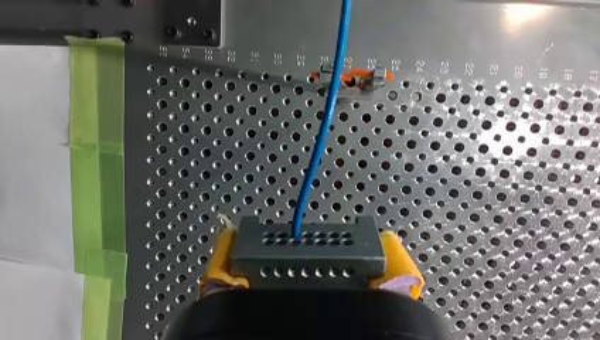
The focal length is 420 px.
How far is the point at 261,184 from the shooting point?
15.07 inches

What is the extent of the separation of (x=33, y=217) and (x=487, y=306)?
1.411 feet

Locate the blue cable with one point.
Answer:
[321, 128]

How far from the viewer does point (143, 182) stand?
15.38 inches

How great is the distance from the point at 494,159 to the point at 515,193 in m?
0.035

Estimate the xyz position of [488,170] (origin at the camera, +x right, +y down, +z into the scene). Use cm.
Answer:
(16.1, -1.0, 36.7)

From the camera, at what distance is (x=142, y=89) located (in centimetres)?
37.8

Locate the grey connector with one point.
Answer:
(309, 245)

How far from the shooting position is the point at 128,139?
38.5 cm

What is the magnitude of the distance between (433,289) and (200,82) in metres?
0.279

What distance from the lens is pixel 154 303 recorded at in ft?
1.340

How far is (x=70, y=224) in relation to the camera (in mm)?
402

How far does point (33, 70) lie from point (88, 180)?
4.28 inches

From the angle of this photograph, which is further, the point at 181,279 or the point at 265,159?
the point at 181,279

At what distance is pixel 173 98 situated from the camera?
377 mm

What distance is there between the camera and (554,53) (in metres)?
0.348

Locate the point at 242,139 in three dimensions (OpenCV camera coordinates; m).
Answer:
(-0.053, -0.038, 0.378)

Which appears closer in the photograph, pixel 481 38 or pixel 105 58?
pixel 481 38

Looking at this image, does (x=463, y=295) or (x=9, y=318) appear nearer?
(x=463, y=295)
